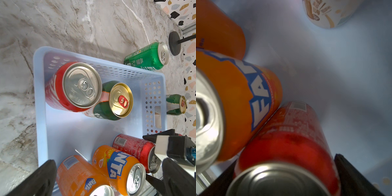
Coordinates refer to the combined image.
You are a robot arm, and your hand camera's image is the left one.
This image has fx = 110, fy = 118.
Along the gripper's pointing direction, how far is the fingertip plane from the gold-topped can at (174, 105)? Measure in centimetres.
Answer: roughly 23.1 cm
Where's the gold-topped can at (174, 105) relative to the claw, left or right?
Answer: right
